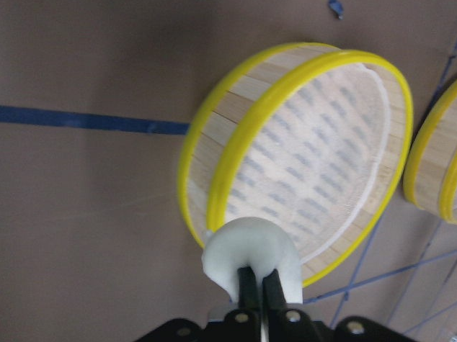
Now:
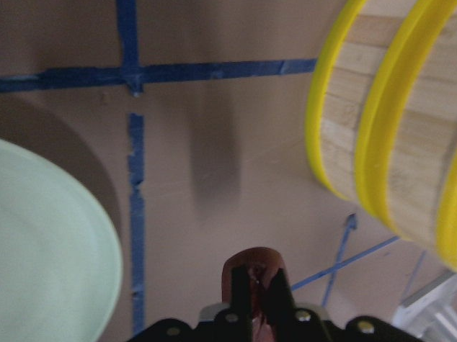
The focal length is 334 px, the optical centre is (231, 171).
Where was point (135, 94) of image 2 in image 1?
out of view
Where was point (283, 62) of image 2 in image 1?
[151, 122]
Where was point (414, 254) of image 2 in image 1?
hidden
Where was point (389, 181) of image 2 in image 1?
hidden
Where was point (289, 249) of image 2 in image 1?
[161, 304]
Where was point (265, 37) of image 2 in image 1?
[130, 96]
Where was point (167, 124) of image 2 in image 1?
[10, 163]
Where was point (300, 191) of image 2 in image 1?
[174, 246]
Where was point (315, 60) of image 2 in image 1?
[188, 124]
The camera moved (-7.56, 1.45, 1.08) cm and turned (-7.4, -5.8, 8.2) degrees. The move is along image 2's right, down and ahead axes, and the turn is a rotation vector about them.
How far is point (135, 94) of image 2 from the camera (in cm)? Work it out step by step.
Same point in image 1: out of view, so can't triangulate
Estimated depth: about 18.4 cm
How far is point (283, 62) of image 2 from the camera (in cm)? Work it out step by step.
Same point in image 1: (151, 122)
Lens distortion: small
Without the rotation = (151, 122) rotated by (7.4, 5.8, -8.2) degrees = (175, 88)
Disparity in x = 175 - 283 = -108 px
Pixels from centre = 175 - 231 = -56 px
Depth = (focal length * move right - pixels from centre * move ahead) / disparity = (334 * (-7.56) - (-56) * 1.08) / (-108) = (-2525.04 - (-60.48)) / (-108) = -2464.56 / (-108) = 22.8 cm
